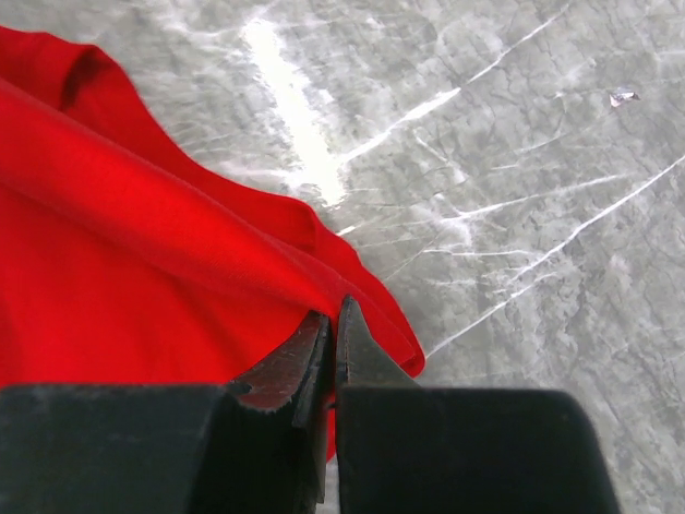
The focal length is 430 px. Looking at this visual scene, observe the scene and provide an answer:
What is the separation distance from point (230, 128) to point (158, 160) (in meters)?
0.040

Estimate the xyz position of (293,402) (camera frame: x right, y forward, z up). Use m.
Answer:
(-0.007, 0.066, -0.022)

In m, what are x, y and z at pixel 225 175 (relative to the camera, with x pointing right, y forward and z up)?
(-0.060, 0.222, 0.042)

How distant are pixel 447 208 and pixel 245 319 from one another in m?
0.117

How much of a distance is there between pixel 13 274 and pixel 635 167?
0.320 m

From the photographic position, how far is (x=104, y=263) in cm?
21.2

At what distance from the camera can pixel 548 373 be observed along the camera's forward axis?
0.736 feet

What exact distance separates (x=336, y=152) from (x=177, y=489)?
0.204 metres

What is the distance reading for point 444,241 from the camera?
223 mm

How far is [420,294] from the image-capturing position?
22.3cm

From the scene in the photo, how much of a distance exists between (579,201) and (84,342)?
26.2 centimetres

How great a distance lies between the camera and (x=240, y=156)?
222 millimetres

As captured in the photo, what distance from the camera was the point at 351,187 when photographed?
0.728ft

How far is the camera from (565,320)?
22.3 cm

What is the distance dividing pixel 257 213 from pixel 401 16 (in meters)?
0.126

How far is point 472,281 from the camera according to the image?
22.3cm

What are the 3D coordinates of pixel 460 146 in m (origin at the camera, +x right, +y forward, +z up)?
(0.061, 0.221, 0.057)

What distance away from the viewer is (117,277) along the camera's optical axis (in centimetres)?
21.2
